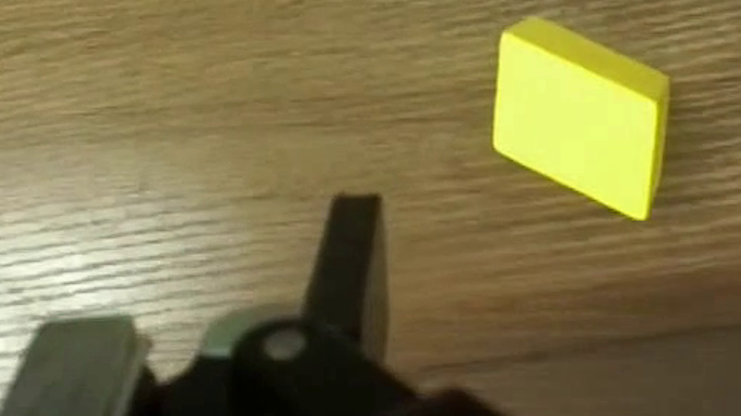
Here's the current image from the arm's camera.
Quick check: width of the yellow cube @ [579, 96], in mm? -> ~48 millimeters
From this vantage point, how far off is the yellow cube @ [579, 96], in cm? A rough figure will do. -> ~28 centimeters
